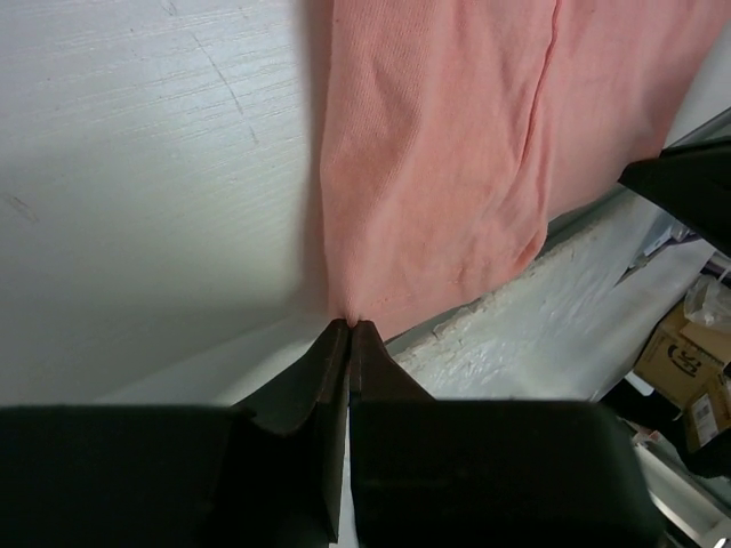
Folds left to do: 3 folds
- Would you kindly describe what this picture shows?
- A black gripper pinches the corner of a pink cloth near the edge of a scuffed white surface, with cardboard boxes in the background.
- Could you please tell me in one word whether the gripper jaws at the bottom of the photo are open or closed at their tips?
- Closed
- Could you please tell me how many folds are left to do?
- There are 3 folds left to do.
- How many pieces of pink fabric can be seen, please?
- Just one
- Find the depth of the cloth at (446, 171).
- roughly 0.141 metres
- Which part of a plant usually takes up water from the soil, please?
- The roots
